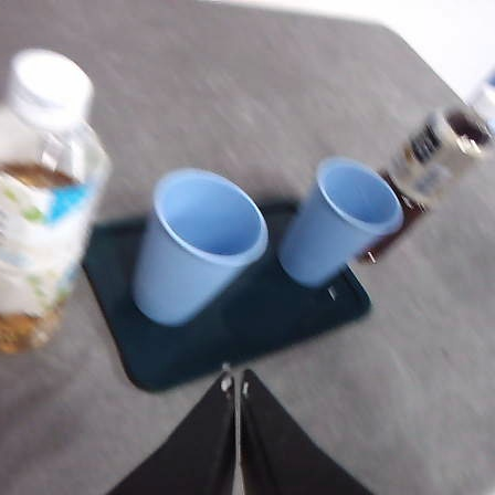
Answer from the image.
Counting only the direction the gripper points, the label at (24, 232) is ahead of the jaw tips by 0.138 m.
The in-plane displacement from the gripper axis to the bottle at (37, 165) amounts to 0.094 m left and 0.033 m up.
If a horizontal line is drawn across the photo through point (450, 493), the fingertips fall above it.
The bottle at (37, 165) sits 0.164 m from the gripper's fingertips.
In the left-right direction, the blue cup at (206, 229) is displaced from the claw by 0.027 m left.
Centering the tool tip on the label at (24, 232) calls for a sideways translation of 0.108 m left.
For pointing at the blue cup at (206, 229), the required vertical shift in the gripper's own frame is down.
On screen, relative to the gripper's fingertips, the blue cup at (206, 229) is higher.
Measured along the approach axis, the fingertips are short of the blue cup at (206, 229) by 0.286 m.
